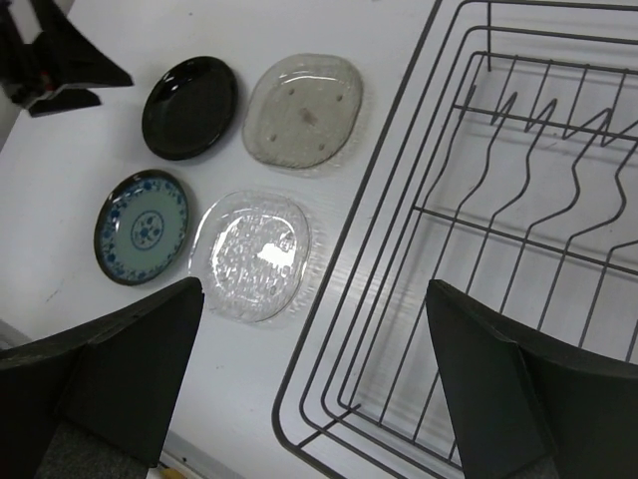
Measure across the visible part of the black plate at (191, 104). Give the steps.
Actual span: about 14.8 cm
Edges: (150, 148), (229, 68)
Span in pixels = sqrt((229 - 150)^2 + (148 - 68)^2) = 112 px
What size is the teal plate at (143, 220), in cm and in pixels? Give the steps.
Actual span: about 14.9 cm
Edges: (114, 281), (168, 174)
Span in pixels = sqrt((168 - 114)^2 + (281 - 174)^2) = 120 px
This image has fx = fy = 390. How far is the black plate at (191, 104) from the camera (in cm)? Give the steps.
Distance from the camera = focal length * actual span / span in pixels = 390 * 14.8 / 112 = 51.5 cm
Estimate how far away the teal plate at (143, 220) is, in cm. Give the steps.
Distance from the camera = focal length * actual span / span in pixels = 390 * 14.9 / 120 = 48.4 cm
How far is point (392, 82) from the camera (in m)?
0.432
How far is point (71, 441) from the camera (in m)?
0.075
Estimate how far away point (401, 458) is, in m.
0.331
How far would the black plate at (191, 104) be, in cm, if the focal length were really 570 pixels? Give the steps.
Distance from the camera = focal length * actual span / span in pixels = 570 * 14.8 / 112 = 75.3 cm
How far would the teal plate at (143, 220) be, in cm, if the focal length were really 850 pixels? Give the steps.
Distance from the camera = focal length * actual span / span in pixels = 850 * 14.9 / 120 = 105.5 cm
